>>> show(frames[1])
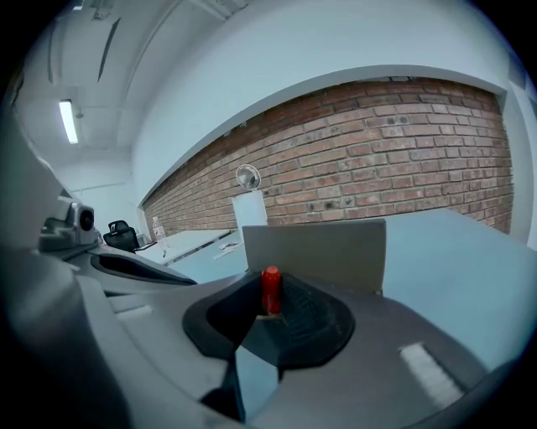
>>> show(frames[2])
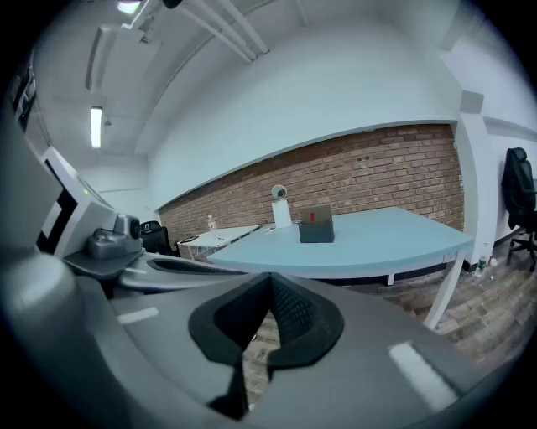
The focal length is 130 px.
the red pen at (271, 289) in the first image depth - 10.2 cm
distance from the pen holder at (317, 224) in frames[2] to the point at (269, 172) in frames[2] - 84.0 cm
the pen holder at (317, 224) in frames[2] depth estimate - 53.5 cm
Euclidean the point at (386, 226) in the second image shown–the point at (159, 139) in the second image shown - 377.4 cm
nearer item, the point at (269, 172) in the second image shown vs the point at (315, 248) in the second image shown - The point at (315, 248) in the second image shown
